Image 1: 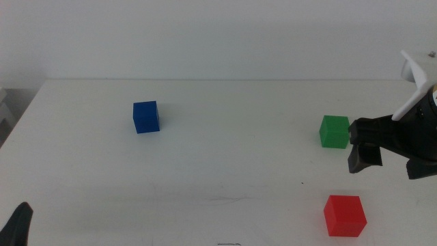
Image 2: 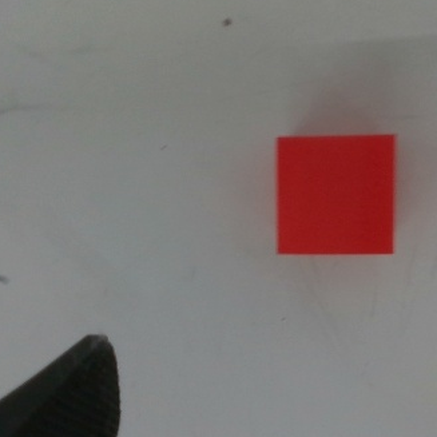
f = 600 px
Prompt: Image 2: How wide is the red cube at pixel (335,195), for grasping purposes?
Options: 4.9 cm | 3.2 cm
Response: 4.9 cm

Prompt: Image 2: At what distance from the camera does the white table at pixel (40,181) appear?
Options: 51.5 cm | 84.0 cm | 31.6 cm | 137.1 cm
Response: 31.6 cm

